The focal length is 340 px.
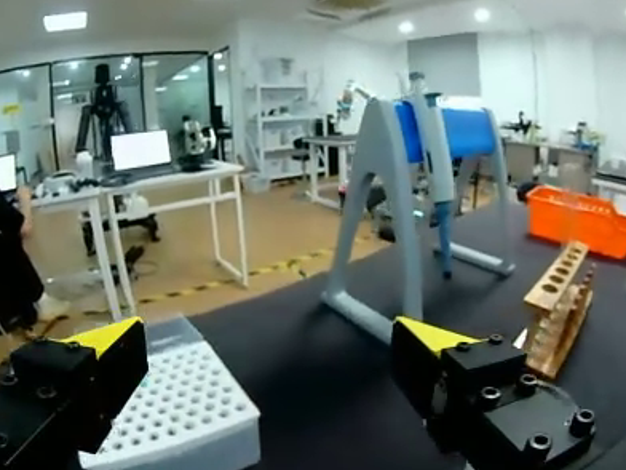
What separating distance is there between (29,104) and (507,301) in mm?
6095

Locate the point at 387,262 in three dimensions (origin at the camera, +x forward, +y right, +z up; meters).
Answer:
(0.596, 0.133, -0.051)

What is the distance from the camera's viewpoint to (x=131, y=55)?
4.482 metres

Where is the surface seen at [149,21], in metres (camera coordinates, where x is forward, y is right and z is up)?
(3.787, -2.310, 3.088)

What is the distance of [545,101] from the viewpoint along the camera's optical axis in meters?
4.059

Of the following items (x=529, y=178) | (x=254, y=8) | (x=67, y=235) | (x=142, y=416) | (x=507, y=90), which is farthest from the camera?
(x=507, y=90)

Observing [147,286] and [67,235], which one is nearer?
[147,286]

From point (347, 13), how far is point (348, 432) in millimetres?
5289

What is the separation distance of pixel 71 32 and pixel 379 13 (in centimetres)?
462.4

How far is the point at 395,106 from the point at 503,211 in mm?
301

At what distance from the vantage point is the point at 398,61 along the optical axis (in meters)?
6.053

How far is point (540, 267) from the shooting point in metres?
0.532

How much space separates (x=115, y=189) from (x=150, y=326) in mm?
1326

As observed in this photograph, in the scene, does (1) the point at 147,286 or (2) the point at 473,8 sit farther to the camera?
(2) the point at 473,8

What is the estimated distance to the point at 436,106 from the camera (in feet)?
1.095

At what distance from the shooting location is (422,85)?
0.337 m

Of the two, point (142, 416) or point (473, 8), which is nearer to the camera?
point (142, 416)

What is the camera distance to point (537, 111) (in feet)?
13.870

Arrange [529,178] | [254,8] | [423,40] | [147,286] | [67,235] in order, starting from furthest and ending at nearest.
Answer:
[423,40] > [254,8] > [529,178] > [67,235] > [147,286]

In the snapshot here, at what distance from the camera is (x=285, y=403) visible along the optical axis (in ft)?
0.981

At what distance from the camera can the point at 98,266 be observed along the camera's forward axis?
229.7cm

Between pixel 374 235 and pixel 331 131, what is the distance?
306.0 cm

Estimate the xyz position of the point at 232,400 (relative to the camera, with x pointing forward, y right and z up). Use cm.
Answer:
(22.2, -5.4, -12.2)
